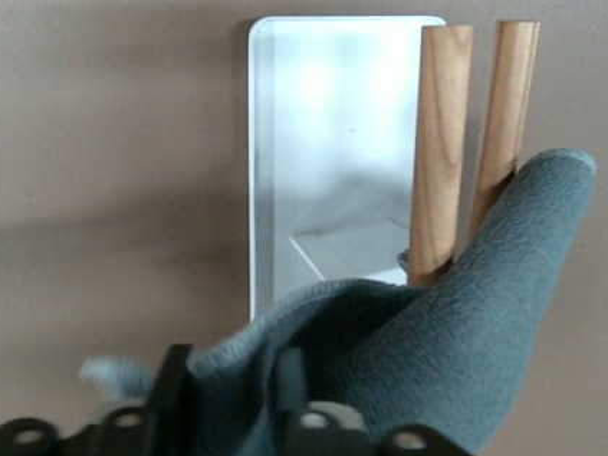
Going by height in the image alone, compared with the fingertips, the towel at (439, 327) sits higher.
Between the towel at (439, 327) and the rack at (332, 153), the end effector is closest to the towel.
